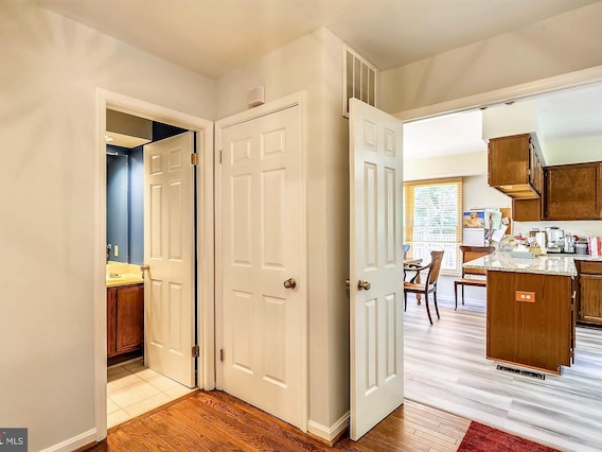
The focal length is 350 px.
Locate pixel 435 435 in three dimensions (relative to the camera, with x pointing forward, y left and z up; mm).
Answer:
(2195, -837, -1309)

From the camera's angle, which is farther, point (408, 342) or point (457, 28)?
point (408, 342)

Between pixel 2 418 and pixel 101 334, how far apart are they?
57cm

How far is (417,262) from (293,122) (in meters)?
4.19

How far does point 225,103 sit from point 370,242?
157cm

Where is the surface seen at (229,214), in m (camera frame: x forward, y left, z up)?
(2.66, 0.55, 0.09)

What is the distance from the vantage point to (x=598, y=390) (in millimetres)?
2861

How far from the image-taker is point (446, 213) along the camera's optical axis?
6570 mm

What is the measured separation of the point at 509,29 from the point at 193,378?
3312 mm

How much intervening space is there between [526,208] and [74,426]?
6149 millimetres

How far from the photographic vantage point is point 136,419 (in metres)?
2.35

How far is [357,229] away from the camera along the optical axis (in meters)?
2.11

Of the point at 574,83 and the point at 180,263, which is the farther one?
the point at 180,263

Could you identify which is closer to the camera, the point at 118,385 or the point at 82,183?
the point at 82,183

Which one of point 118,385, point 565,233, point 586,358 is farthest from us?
point 565,233

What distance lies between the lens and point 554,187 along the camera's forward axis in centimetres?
531

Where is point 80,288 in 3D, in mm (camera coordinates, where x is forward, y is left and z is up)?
(2026, 1307, -366)

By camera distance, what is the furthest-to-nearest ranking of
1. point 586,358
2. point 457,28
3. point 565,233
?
1. point 565,233
2. point 586,358
3. point 457,28

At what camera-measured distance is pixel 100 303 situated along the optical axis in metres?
2.11

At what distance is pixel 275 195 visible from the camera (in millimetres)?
2374

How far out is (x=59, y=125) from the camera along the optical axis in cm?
195

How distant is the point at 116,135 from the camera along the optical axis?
3098mm

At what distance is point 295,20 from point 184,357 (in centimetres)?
259
